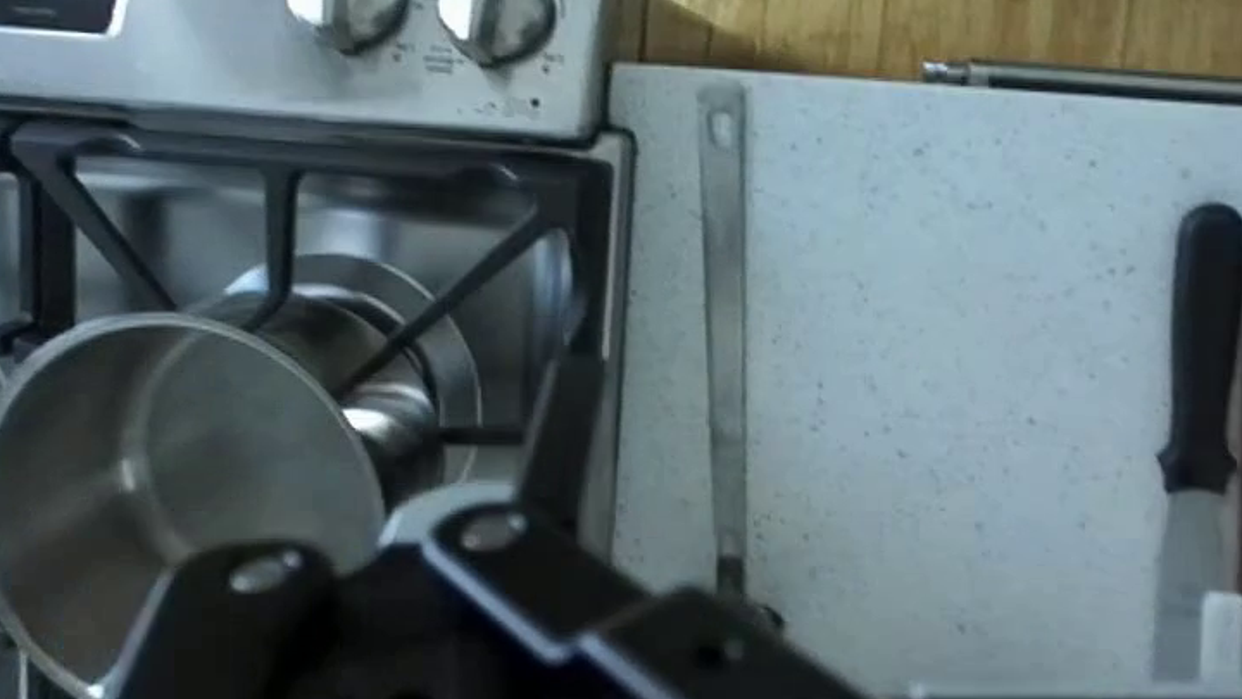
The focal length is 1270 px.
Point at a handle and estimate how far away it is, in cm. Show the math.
Pixel: (1216, 239)
Endpoints: (1195, 489), (1211, 204)
Size in pixels = √((1211 - 1195)² + (489 - 204)²) = 285 px
True size ≈ 13.2 cm
Depth = focal length · true size / size in pixels = 1270 · 13.2 / 285 = 58.8 cm
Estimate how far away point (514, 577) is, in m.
0.110
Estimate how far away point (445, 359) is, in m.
0.628
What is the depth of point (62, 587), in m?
0.523
